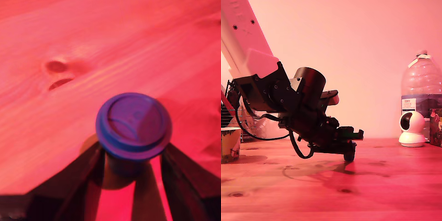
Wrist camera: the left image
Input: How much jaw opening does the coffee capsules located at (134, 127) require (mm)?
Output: Approx. 31 mm.
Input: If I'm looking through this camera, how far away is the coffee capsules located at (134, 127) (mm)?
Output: Approx. 102 mm.
